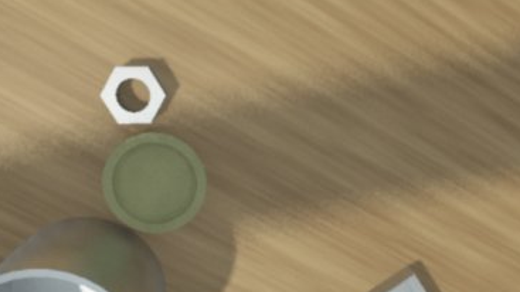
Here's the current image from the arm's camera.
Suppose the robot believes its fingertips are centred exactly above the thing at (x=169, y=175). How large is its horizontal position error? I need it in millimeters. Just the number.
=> 53
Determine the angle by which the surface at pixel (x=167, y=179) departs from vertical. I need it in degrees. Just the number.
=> 90
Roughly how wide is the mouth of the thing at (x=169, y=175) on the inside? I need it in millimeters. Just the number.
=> 41
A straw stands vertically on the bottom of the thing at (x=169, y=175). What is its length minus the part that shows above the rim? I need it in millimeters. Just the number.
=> 6
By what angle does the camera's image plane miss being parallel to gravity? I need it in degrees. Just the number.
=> 82
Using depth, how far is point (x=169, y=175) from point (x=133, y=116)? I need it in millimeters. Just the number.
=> 35
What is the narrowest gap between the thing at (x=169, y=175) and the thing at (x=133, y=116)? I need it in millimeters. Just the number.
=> 5
